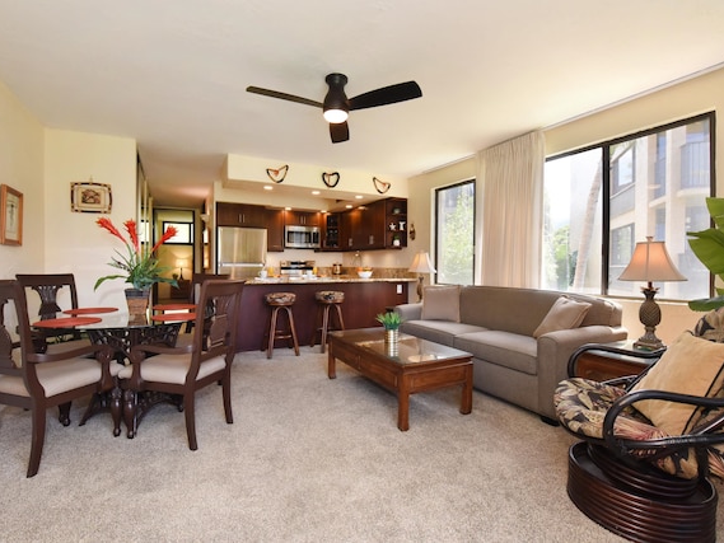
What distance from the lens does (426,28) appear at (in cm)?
219

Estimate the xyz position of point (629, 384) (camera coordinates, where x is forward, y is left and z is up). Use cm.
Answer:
(215, -154, -66)

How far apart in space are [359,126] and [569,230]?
97.7 inches

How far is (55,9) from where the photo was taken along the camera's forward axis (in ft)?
6.40

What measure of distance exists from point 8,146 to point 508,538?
438cm

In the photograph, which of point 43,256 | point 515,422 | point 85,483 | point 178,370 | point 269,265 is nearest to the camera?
point 85,483

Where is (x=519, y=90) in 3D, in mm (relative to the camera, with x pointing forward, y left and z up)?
(3043, -1303, 1501)

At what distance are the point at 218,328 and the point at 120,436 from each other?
95 centimetres

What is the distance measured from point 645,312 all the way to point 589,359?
53cm

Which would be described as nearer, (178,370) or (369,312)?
(178,370)

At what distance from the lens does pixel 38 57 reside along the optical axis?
7.93ft

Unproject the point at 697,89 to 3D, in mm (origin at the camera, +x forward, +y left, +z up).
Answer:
(2877, -2568, 1395)

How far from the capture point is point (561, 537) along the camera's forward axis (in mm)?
1561

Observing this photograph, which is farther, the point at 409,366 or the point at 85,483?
the point at 409,366

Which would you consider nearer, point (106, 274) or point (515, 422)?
point (515, 422)

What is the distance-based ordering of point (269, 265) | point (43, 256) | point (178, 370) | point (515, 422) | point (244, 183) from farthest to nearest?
point (269, 265), point (244, 183), point (43, 256), point (515, 422), point (178, 370)

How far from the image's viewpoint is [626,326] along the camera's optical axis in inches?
131

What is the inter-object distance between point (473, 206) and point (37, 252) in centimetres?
520

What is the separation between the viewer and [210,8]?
1959 millimetres

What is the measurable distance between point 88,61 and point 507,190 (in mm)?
4120

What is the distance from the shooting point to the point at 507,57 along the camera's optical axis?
253 centimetres

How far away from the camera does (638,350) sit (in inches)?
96.7

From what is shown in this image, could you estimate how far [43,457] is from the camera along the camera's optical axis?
2.02 metres
